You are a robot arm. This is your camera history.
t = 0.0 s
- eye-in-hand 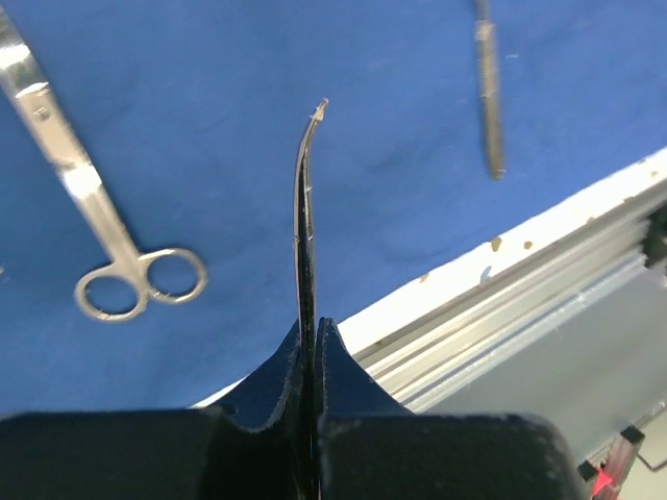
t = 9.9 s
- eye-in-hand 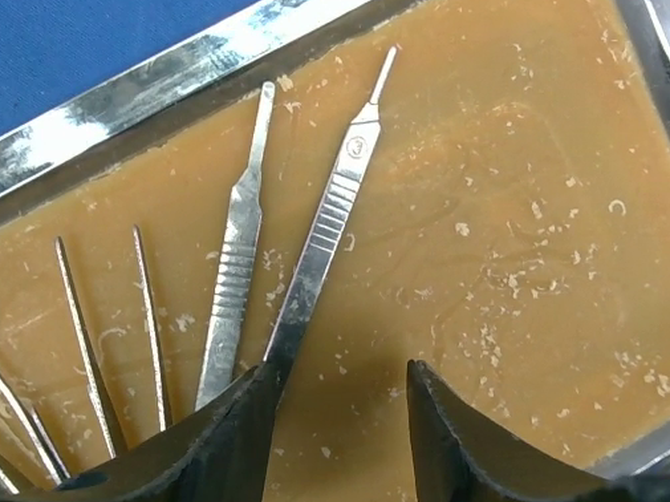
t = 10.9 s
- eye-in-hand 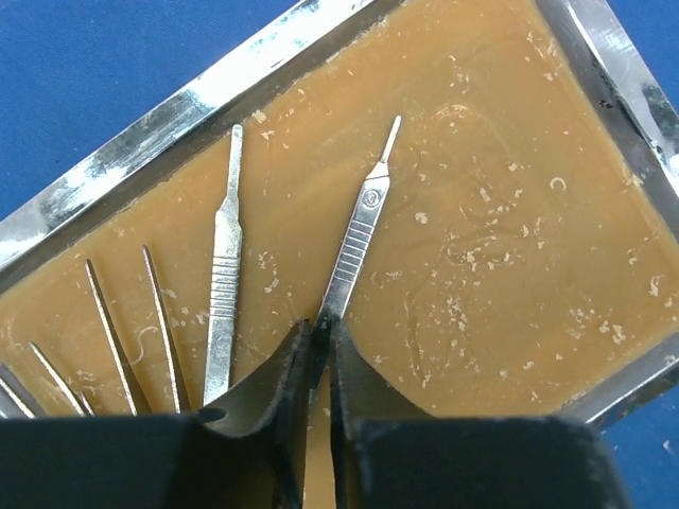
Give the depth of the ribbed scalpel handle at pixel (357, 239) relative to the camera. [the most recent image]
149 mm
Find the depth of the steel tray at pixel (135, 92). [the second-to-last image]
139 mm
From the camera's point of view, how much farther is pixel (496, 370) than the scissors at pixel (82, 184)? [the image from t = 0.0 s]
234 mm
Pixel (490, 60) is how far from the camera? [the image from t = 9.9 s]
154 mm
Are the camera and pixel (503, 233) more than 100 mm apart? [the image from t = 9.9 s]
yes
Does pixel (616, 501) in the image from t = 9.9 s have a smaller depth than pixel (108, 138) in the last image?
yes
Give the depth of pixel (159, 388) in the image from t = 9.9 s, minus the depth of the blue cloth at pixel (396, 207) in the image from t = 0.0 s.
-73 mm
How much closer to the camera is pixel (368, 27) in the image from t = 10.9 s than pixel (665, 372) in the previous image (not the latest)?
25 mm
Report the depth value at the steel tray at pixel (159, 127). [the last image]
132 mm
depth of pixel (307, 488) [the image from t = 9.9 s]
158 mm
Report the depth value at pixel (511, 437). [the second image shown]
87 mm
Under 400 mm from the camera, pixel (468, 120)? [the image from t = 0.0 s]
yes
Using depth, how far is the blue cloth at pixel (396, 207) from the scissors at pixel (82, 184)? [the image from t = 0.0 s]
147 mm
